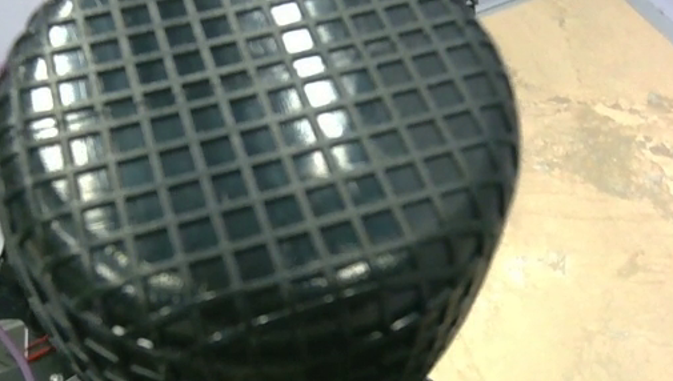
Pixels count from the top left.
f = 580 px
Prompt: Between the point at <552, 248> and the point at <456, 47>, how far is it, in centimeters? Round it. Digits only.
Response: 55

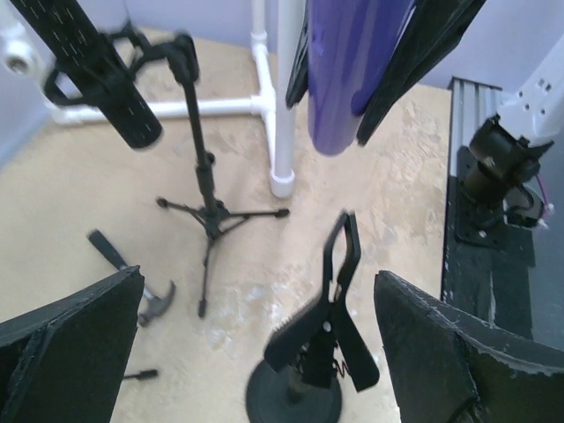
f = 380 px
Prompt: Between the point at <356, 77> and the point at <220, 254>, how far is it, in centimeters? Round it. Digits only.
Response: 41

